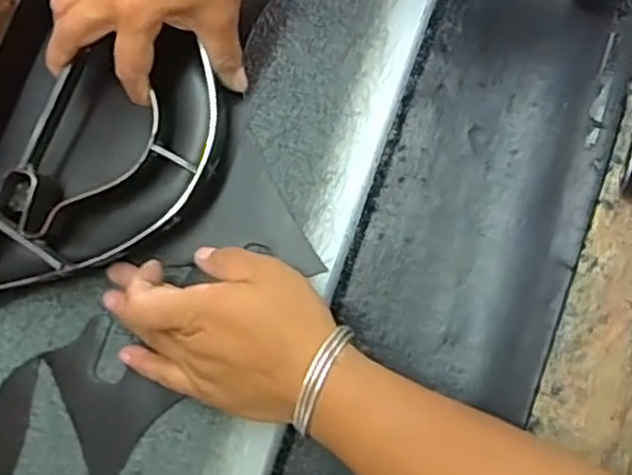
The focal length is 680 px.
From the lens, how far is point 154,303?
15.43 inches

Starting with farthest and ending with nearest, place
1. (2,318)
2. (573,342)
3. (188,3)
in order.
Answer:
(2,318) → (573,342) → (188,3)

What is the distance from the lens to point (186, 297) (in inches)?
15.48

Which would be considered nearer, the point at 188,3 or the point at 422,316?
the point at 188,3

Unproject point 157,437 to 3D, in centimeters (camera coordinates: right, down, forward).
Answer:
(-9.8, 12.2, 44.1)

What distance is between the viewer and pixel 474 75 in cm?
47.7

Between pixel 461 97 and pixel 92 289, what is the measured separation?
0.285 metres

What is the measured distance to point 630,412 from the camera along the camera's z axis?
16.10 inches

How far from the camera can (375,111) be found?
446mm

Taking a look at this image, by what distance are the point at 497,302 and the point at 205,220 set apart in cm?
19.9

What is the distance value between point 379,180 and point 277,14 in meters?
0.138

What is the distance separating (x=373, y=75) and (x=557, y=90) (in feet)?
0.429

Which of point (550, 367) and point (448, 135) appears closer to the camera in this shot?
point (550, 367)

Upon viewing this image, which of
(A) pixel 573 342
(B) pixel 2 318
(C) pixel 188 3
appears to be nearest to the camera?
(C) pixel 188 3

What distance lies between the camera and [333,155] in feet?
1.465

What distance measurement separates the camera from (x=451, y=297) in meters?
0.460

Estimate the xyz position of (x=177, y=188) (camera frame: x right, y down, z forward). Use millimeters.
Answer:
(-92, -33, 455)

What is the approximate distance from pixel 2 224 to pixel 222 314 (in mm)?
159

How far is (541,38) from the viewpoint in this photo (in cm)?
46.7

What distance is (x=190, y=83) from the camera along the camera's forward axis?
1.489 ft

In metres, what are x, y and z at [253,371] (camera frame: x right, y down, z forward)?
(-0.034, 0.073, 0.391)

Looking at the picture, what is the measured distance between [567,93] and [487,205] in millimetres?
97
